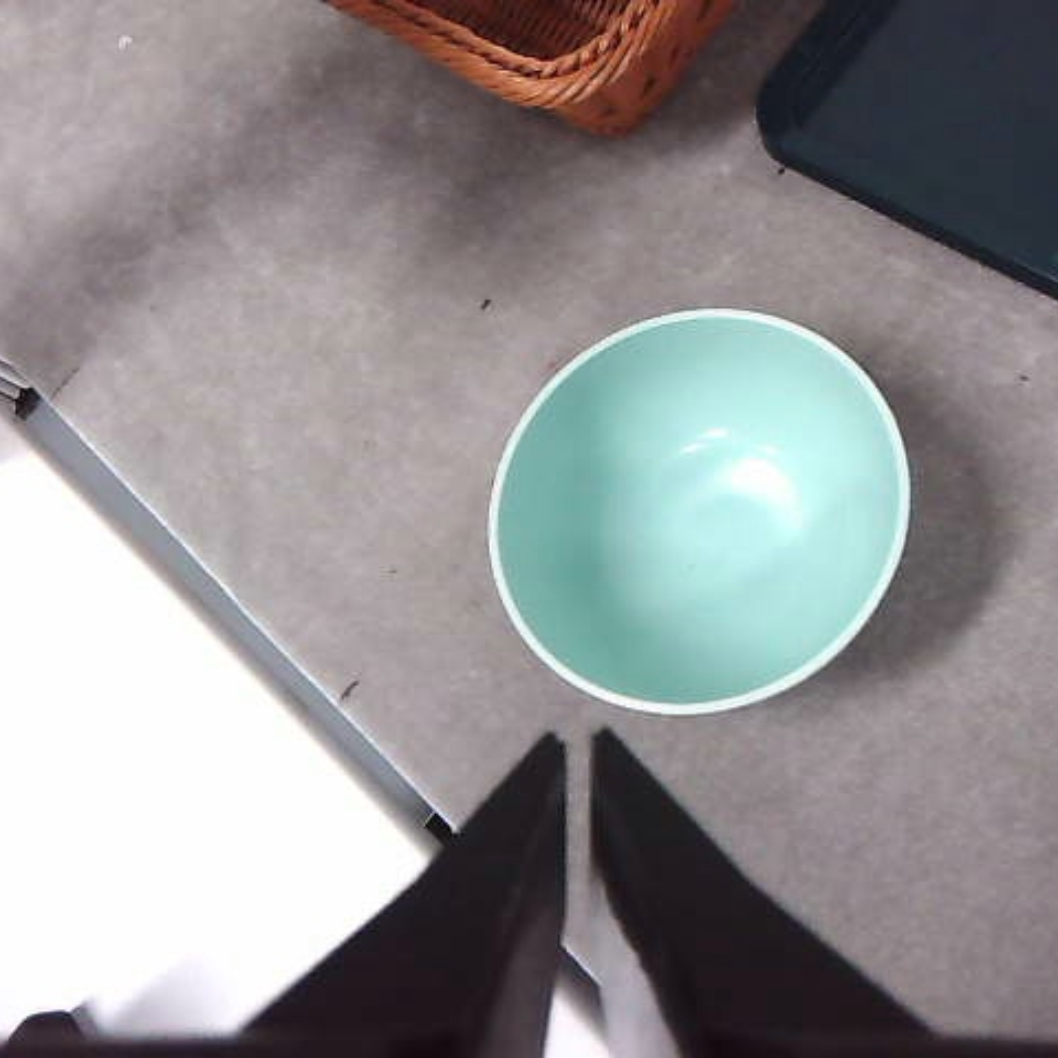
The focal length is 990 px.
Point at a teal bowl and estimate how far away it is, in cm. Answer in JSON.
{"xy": [699, 516], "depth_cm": 32.7}
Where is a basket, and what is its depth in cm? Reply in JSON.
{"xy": [587, 60], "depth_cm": 33.1}
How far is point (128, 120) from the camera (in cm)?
50.7
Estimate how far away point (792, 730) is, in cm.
30.3
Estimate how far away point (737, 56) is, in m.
0.389
